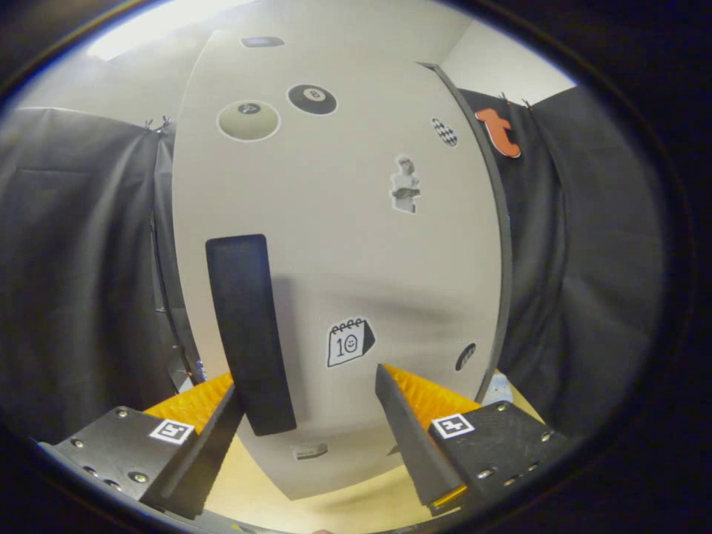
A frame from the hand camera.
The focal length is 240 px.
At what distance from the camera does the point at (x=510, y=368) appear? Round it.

35 inches

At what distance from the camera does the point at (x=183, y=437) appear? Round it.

2 inches

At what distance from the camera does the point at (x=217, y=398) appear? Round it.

4 inches

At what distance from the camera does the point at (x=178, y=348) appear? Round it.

28 inches

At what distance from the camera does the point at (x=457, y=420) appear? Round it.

3 inches

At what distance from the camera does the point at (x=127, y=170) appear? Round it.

21 inches

